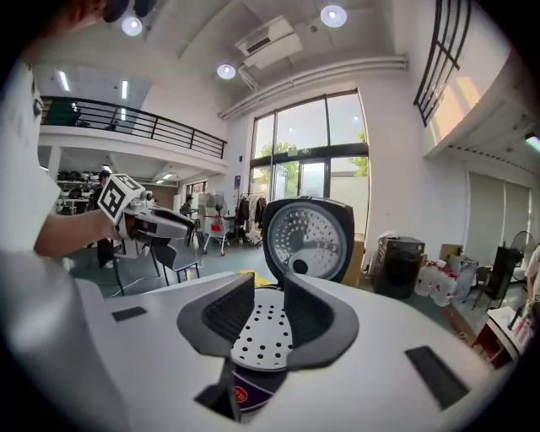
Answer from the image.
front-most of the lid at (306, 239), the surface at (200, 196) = The lid at (306, 239)
